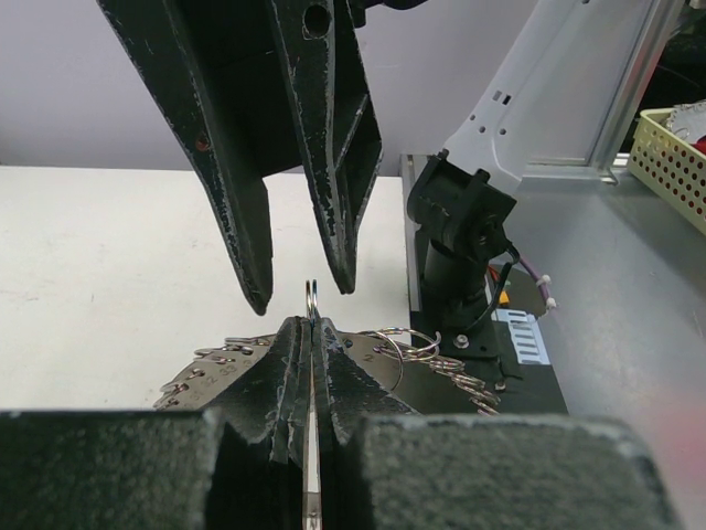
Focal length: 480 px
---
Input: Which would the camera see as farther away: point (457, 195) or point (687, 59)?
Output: Point (687, 59).
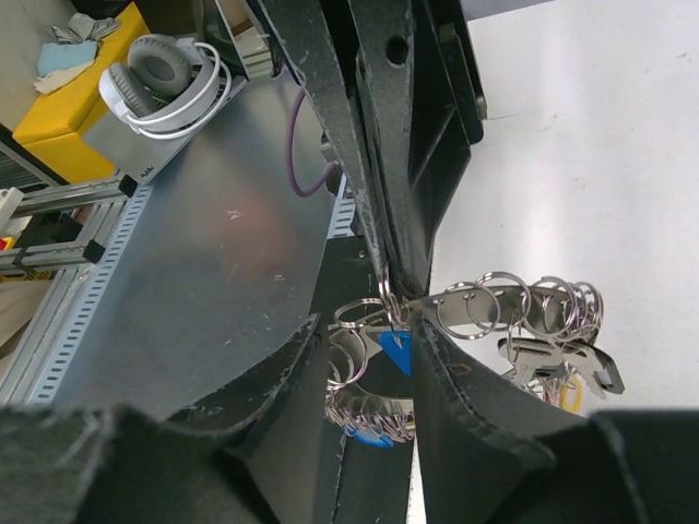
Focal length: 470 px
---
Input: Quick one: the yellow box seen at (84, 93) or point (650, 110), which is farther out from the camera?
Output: The yellow box seen at (84, 93).
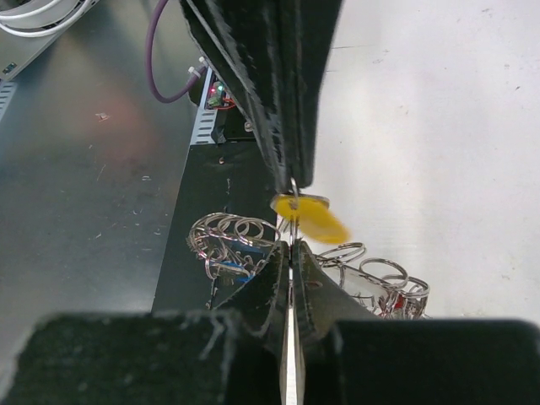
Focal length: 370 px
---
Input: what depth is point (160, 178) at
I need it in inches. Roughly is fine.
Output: 19 inches.
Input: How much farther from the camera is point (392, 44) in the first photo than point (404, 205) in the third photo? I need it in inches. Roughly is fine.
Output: 11 inches.
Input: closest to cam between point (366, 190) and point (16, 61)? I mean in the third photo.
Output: Point (366, 190).
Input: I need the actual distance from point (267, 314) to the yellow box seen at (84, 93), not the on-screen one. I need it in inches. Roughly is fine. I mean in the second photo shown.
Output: 85 inches.
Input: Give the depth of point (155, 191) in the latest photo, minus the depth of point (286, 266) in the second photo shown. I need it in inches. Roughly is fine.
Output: -3 inches.
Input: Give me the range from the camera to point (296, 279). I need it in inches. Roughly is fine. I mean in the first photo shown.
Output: 21 inches.
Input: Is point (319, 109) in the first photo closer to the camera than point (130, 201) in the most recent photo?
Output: Yes.
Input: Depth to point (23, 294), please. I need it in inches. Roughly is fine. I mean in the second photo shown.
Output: 30 inches.
